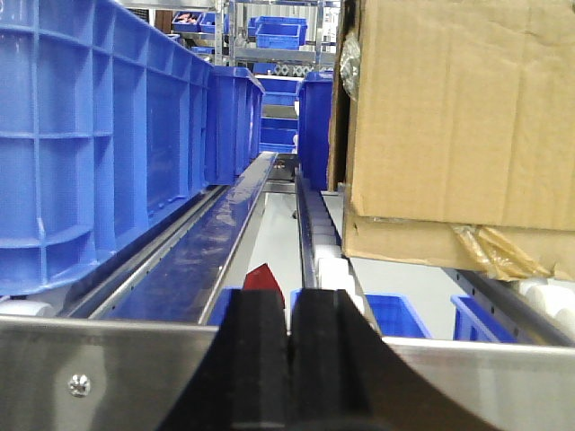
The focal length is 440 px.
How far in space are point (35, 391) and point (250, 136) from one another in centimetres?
59.7

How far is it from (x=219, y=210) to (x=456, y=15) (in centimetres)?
22.9

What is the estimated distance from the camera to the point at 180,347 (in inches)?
7.27

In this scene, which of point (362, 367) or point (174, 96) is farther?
point (174, 96)

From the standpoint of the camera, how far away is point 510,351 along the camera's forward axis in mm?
179

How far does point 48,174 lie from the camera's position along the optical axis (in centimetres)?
22.8

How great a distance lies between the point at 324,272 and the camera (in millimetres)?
305

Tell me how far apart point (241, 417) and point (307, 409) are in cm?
1.1

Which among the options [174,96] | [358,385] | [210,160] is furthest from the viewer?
[210,160]

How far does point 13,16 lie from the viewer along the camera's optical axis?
0.196 meters

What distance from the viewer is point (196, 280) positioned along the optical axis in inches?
8.64

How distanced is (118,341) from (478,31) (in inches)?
11.15

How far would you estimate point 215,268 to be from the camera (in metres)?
0.236

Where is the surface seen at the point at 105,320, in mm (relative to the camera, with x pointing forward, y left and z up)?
(176, 73, -47)

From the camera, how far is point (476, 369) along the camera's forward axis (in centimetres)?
18.5

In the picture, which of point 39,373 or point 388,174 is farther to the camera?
point 388,174

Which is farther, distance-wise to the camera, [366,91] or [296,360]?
[366,91]

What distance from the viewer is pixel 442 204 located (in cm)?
31.0

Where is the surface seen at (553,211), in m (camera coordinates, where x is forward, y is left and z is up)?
(0.306, -0.188, -0.005)

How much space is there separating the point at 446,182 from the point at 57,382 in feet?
0.851

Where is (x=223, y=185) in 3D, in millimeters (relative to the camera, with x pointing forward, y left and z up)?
(657, 95, 28)

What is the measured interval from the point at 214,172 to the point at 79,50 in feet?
1.308

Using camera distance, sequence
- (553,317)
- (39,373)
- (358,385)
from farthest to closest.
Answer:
(553,317)
(39,373)
(358,385)
